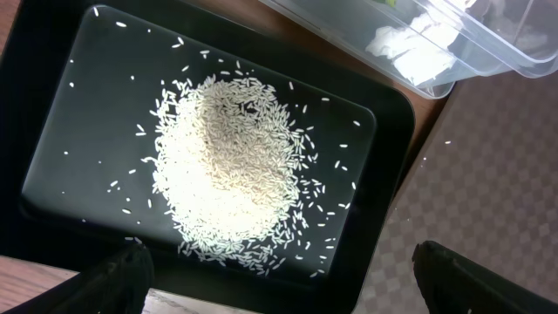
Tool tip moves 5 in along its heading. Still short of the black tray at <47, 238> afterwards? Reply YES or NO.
NO
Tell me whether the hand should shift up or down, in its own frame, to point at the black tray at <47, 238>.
Go down.
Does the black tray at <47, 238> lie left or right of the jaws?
Left, that's it.
